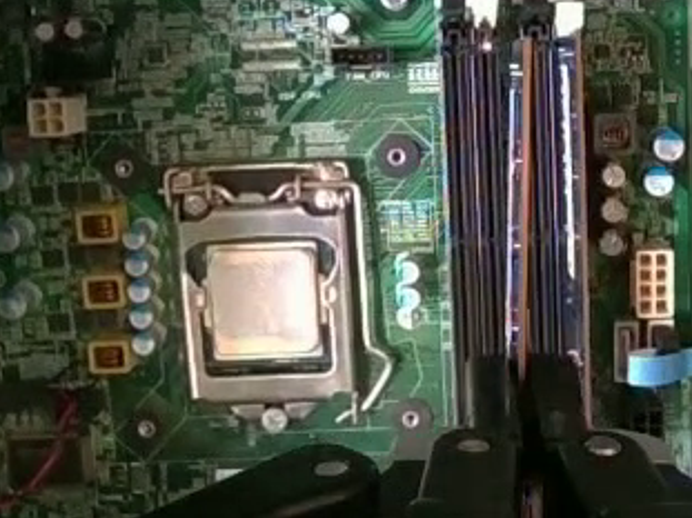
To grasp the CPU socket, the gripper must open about 2 inches.
